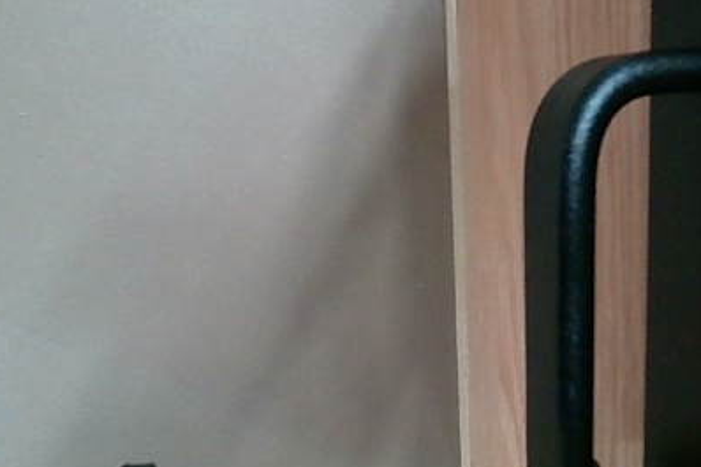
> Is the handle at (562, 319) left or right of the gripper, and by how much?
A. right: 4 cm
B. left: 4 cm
A
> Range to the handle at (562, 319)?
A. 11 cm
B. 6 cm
A
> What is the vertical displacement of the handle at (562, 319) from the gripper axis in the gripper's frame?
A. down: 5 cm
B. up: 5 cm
B
